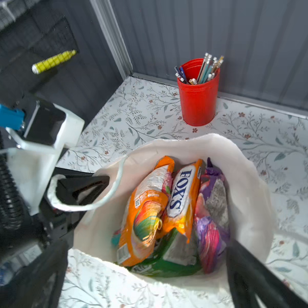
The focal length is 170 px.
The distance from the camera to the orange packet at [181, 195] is 250 mm.
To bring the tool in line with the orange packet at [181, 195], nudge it right.
